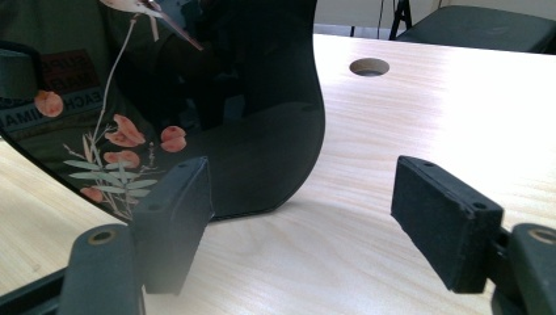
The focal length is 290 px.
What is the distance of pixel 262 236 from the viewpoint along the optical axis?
21.0 centimetres

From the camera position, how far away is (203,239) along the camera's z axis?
21.5 centimetres

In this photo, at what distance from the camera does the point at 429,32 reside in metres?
0.934

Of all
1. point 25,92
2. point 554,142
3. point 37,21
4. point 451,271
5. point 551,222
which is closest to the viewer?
point 451,271

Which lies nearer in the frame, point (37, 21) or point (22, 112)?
point (37, 21)

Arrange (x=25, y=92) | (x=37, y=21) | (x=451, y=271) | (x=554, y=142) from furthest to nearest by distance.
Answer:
1. (x=554, y=142)
2. (x=25, y=92)
3. (x=37, y=21)
4. (x=451, y=271)

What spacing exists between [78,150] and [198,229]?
0.136 metres

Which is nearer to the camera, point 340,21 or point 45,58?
point 45,58

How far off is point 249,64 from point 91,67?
7.6cm

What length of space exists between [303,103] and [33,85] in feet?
0.457

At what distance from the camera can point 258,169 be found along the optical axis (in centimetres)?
19.5

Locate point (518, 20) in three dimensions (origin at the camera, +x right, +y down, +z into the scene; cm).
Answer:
(76.3, -43.2, 89.7)

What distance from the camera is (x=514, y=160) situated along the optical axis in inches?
9.12

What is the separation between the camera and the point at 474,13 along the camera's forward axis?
38.14 inches

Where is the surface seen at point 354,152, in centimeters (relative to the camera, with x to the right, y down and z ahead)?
(7.1, -0.4, 26.1)

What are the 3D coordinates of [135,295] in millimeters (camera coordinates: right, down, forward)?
(-23, 23, 46)

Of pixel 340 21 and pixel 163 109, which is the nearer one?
pixel 163 109

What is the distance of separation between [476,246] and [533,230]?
12mm

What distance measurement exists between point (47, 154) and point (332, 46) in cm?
37.0

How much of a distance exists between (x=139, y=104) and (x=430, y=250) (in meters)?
0.153

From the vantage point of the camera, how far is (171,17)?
133mm

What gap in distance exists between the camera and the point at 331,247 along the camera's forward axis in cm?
19.8

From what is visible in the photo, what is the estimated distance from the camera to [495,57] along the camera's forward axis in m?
0.349
